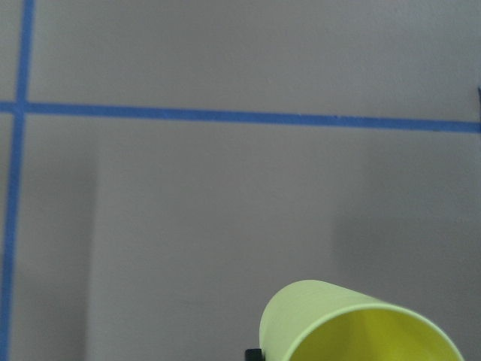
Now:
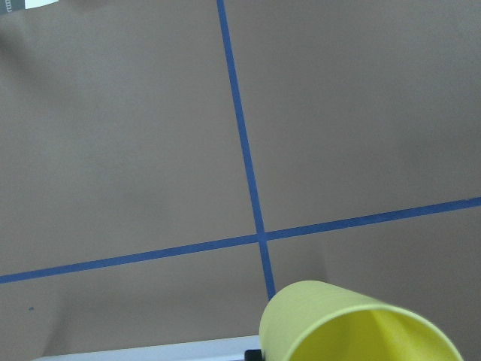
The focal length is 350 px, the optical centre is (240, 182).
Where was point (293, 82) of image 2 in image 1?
out of view
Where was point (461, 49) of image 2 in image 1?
out of view
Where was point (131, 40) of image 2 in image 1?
out of view
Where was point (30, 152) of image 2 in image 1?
out of view
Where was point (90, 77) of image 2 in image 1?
out of view
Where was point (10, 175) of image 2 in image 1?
out of view
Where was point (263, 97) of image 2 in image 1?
out of view
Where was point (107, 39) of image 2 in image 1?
out of view
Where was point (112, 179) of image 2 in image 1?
out of view
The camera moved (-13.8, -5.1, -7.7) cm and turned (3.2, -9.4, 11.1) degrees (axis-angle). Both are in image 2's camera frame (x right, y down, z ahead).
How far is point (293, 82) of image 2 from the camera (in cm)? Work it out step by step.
Match in image 1: out of view, so can't triangulate
Estimated depth ≈ 44.7 cm
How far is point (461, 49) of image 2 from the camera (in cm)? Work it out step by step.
Match in image 1: out of view, so can't triangulate
Estimated depth ≈ 41.5 cm
